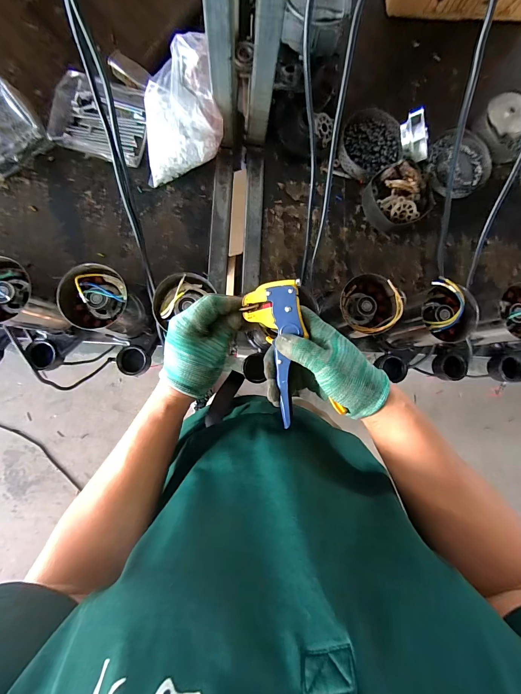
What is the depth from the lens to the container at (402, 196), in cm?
59.4
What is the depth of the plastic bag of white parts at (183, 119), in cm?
53.2
